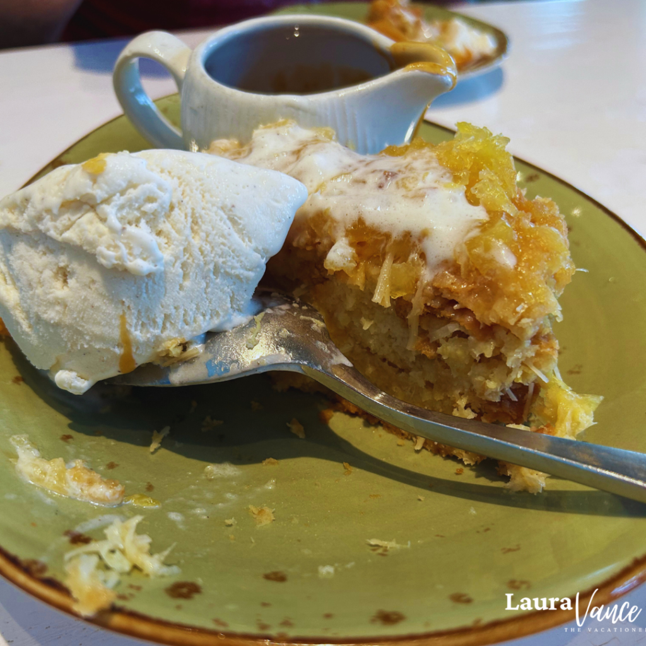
What's the z-distance of the caramel sauce in pitcher at (315, 60) from the camera?
[A] 11.9 inches [B] 33.8 inches [C] 57.0 inches [D] 20.1 inches
[A]
What's the z-distance of the pitcher handle at (137, 93) from the camera?
[A] 20.9 inches [B] 11.7 inches
[B]
What's the z-distance of the caramel sauce drip at (424, 58) from the camera?
[A] 10.8 inches [B] 7.1 inches
[A]
What's the z-distance of the white ceramic pitcher at (271, 75) from the camera?
[A] 11.9 inches [B] 20.9 inches
[A]
What's the z-distance of the point at (616, 146) from the camera?
[A] 14.9 inches [B] 27.0 inches
[A]
What's the z-distance of the point at (219, 94) from the camera?
[A] 1.7 inches [B] 3.1 inches [C] 10.6 inches [D] 5.8 inches
[C]
Farther one, the point at (624, 175) or the point at (233, 394)?
[A] the point at (624, 175) [B] the point at (233, 394)
[A]
